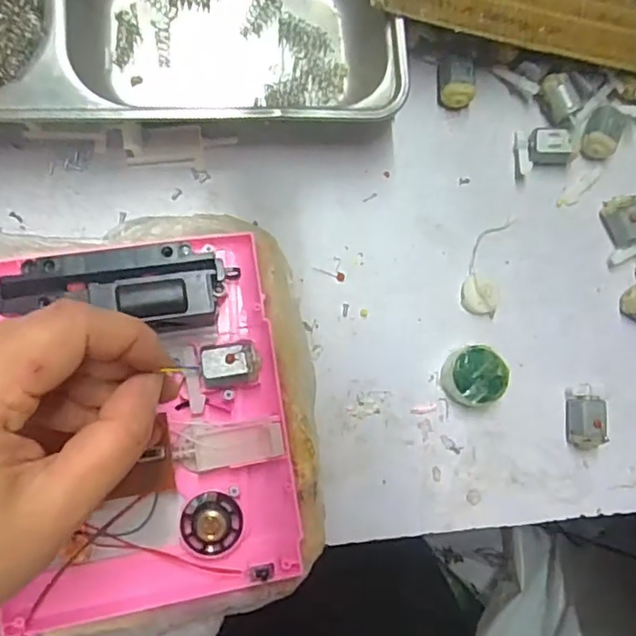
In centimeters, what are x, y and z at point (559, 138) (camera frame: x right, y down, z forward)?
(14.0, -10.4, 34.1)

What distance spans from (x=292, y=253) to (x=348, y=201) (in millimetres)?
45

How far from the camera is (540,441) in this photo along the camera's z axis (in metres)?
0.34

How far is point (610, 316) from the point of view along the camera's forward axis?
35.7 cm

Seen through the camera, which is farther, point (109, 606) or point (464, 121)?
point (464, 121)

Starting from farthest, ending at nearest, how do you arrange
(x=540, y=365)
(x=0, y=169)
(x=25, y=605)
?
1. (x=540, y=365)
2. (x=0, y=169)
3. (x=25, y=605)

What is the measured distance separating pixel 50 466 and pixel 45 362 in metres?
0.04

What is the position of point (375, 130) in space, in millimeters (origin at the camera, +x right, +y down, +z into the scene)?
(34, -110, 344)

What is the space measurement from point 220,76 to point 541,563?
80.1 cm

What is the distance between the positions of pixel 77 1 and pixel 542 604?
0.89m

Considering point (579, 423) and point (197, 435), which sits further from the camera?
point (579, 423)

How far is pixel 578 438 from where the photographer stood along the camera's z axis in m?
0.33

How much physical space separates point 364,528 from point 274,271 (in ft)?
0.48

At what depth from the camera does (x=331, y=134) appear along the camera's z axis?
0.34 metres

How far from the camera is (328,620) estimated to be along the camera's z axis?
0.39m

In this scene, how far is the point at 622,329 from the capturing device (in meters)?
0.36

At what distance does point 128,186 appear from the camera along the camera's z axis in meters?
0.32

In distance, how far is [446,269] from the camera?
0.34 m

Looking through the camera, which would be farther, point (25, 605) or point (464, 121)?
point (464, 121)

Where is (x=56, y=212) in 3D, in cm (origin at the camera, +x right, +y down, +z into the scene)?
(-13.9, -5.6, 31.3)

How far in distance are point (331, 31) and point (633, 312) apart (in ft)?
0.79

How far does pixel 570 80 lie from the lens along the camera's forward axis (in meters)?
0.35

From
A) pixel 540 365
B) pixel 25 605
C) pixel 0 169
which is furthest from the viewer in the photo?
pixel 540 365
